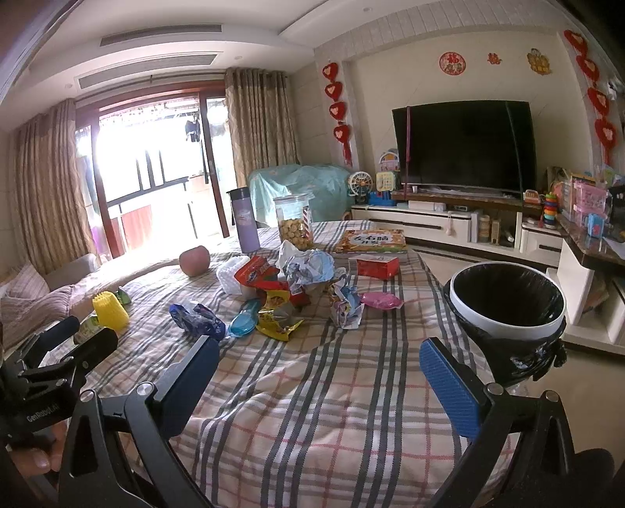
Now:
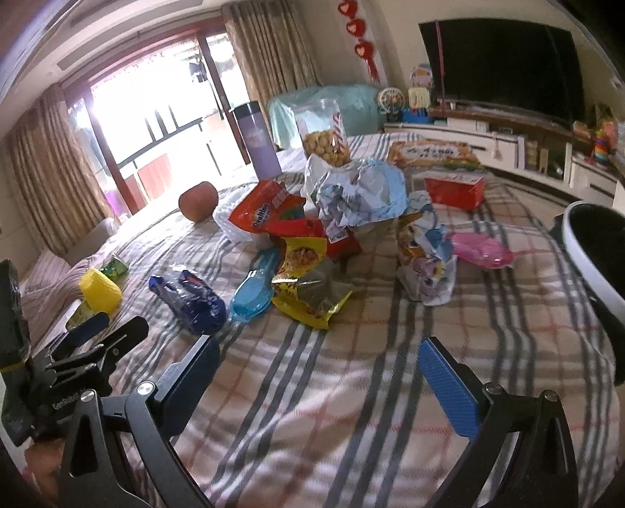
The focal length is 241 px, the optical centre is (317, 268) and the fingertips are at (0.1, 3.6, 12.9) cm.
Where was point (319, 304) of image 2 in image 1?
[284, 328]
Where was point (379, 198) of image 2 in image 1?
[317, 271]
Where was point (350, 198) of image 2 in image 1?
[303, 270]
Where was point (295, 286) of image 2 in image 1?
[272, 314]
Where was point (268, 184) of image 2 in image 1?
[258, 258]
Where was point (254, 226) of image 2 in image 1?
[247, 282]
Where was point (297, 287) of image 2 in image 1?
[273, 315]
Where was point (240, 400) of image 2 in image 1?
[235, 375]
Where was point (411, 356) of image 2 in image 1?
[331, 349]
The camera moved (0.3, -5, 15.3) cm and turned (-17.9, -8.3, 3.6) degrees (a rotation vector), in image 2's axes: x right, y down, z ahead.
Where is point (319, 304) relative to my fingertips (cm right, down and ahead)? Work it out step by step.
Same point in image 1: (284, 328)
Lens distortion: small
Corrected for the turn = (284, 328) rotated by (17.9, 8.3, -3.6) degrees = (321, 252)
Disparity in y = 252 - 304 = -52 px
Pixels from centre = 252 - 268 = -16 px
Depth = (focal length × move down - pixels from centre × move ahead) / disparity = (241 × (-5) - (-16) × 15.3) / (-52) = (-1205 - (-244.8)) / (-52) = -960.2 / (-52) = 18.5 cm
Right of the camera = (x - centre x) × depth / focal length = (319 - 317) × 18.5 / 241 = 0.2 cm
Down from the camera = (y - centre y) × depth / focal length = (304 - 268) × 18.5 / 241 = 2.8 cm
Offset = (right, down, depth) - fingertips = (0.2, 2.8, 18.5) - (0.1, 3.6, 12.9) = (0.1, -0.8, 5.6) cm
Between the fingers? no
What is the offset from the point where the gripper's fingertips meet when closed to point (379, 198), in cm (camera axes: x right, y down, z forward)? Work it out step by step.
Same point in image 1: (317, 271)
Lens distortion: too large to triangulate
Estimated depth ≈ 15.4 cm
Right of the camera ≈ 4.2 cm
Down from the camera ≈ -4.7 cm
Offset = (right, down, depth) - fingertips = (4.2, -4.7, 15.4) - (0.1, 3.6, 12.9) = (4.1, -8.3, 2.5) cm
Between the fingers? no
